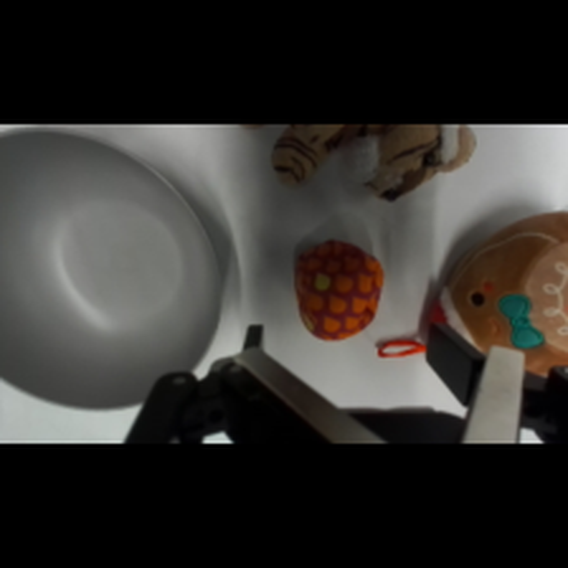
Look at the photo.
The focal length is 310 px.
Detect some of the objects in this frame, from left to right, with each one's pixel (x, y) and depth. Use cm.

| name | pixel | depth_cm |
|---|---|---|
| gray bowl | [110, 280] | 24.6 |
| orange patterned beanbag | [341, 287] | 19.3 |
| striped tiger plush toy | [394, 161] | 17.5 |
| brown gingerbread plush toy | [510, 290] | 19.0 |

